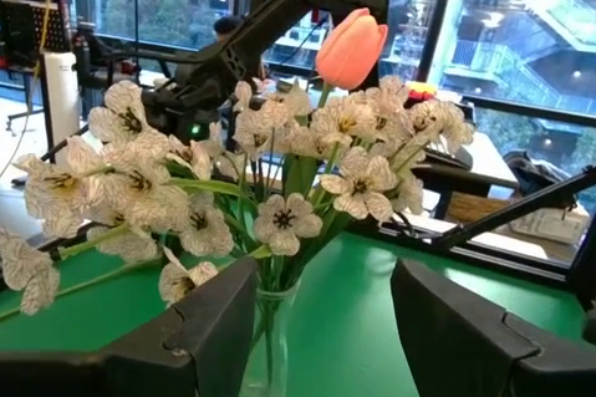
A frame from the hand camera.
[request] How wide do my fingers need to spread to hold the pale pink tulip?
(A) 19 mm
(B) 32 mm
[reply] B
[request] Check the length of the pale pink tulip.
(A) 47 mm
(B) 66 mm
[reply] A
